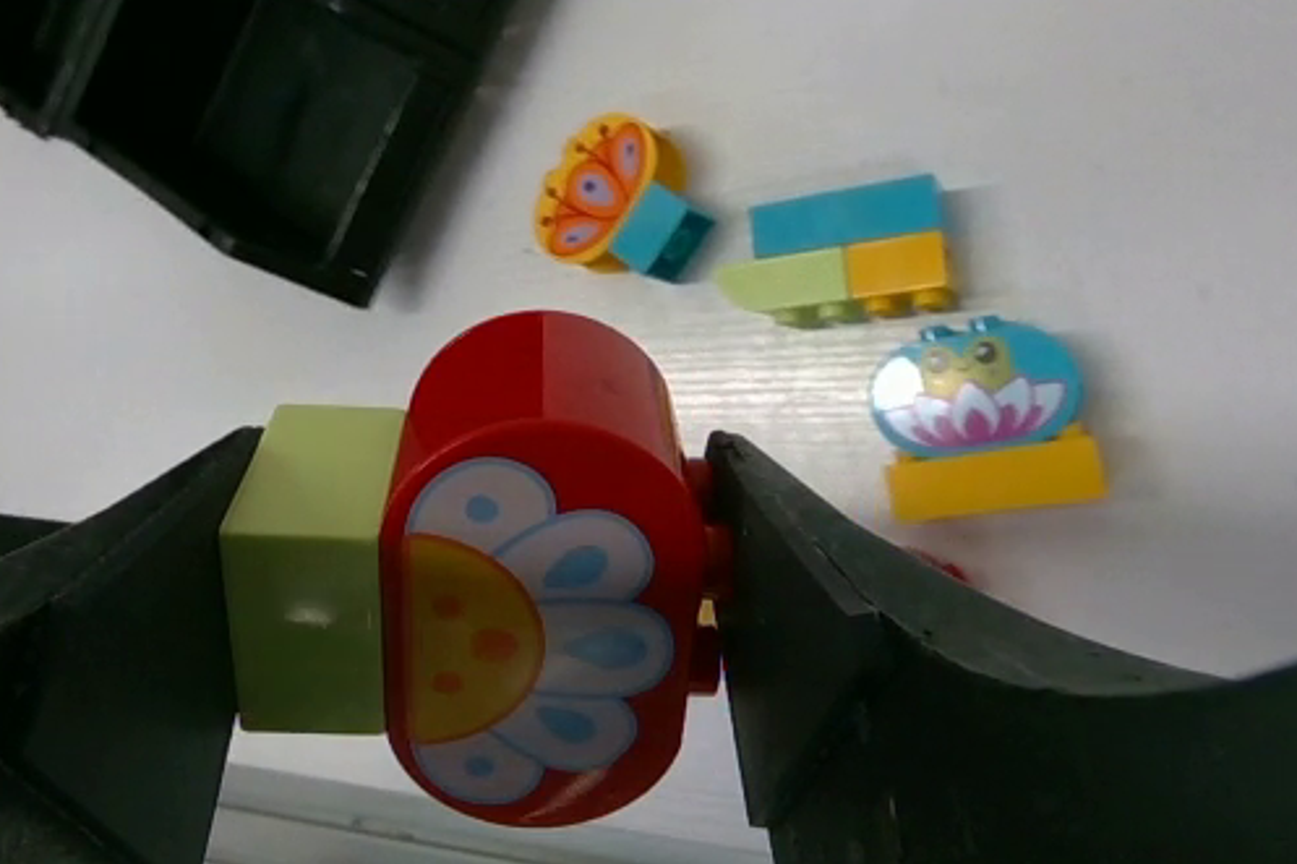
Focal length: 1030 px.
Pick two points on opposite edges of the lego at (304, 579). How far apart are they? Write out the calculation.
Real size ≈ 4.1 cm
Opposite edges: (296, 729), (315, 409)
Size in the image = √((315 − 296)² + (729 − 409)²) = 321 px
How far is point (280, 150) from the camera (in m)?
0.524
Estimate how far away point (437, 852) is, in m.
0.455
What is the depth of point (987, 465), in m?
0.324
